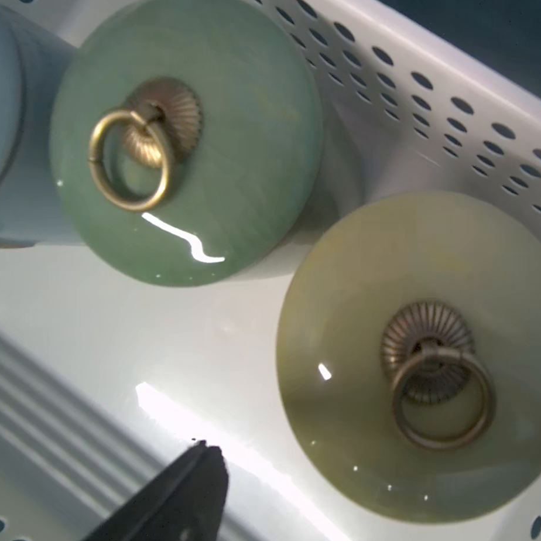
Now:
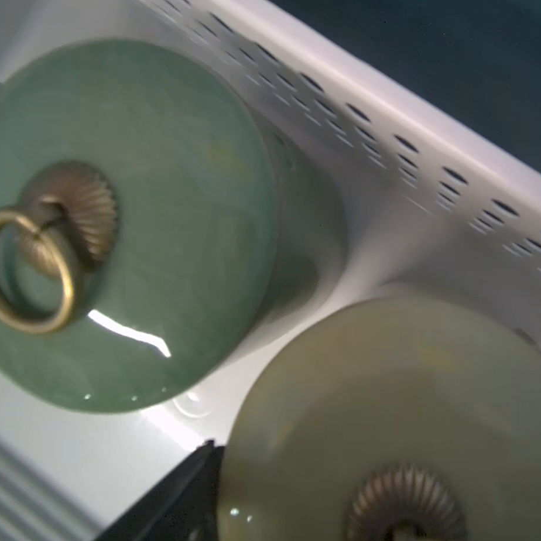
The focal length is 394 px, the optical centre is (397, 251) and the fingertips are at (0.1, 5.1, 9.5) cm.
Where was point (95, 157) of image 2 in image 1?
[184, 75]
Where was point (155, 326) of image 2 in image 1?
[229, 209]
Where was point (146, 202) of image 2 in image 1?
[223, 109]
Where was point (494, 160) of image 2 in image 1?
[497, 85]
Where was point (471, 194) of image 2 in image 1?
[475, 126]
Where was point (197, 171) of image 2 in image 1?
[262, 87]
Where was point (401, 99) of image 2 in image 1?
[421, 37]
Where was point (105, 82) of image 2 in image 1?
[187, 21]
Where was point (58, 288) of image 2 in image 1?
[155, 174]
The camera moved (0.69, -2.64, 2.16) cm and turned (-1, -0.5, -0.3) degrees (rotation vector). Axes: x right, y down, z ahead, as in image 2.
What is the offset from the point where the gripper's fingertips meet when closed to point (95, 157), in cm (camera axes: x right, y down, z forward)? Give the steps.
Match in image 1: (184, 75)
Lens distortion: small
Without the rotation = (184, 75) rotated by (1, 0.5, 0.3) degrees = (188, 66)
Shift in x = 188 − 95 = 93 px
Pixels from centre = 188 − 397 = -209 px
Depth = (focal length × move right − pixels from centre × move ahead) ÷ shift = (394 × 0.69 − (-209) × 2.16) ÷ 93 = (271.86 − (-451.44)) ÷ 93 = 723.3 ÷ 93 = 7.8 cm
Right of the camera ≈ -6.0 cm
Down from the camera ≈ -1.7 cm
Offset = (right, down, depth) − fingertips = (-6.0, -1.7, 7.8) − (0.1, 5.1, 9.5) = (-6.1, -6.8, -1.7) cm
Would the fingertips close on that exact spot? no
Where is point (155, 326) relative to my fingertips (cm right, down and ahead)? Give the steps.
Match in image 1: (229, 209)
Lens distortion: small
Without the rotation = (229, 209) rotated by (1, 0.5, 0.3) degrees = (233, 201)
Shift in y = 201 − 326 = -125 px
Pixels from centre = 201 − 251 = -50 px
Depth = (focal length × move down − pixels from centre × move ahead) ÷ shift = (394 × (-2.64) − (-50) × 2.16) ÷ (-125) = (-1040.16 − (-108)) ÷ (-125) = -932.16 ÷ (-125) = 7.5 cm
Right of the camera = (x − centre x) × depth ÷ focal length = (155 − 397) × 7.5 ÷ 394 = -4.6 cm
Down from the camera = (y − centre y) × depth ÷ focal length = (326 − 251) × 7.5 ÷ 394 = 1.4 cm
Offset = (right, down, depth) − fingertips = (-4.6, 1.4, 7.5) − (0.1, 5.1, 9.5) = (-4.7, -3.7, -2.0) cm
Would the fingertips close on that exact spot? no
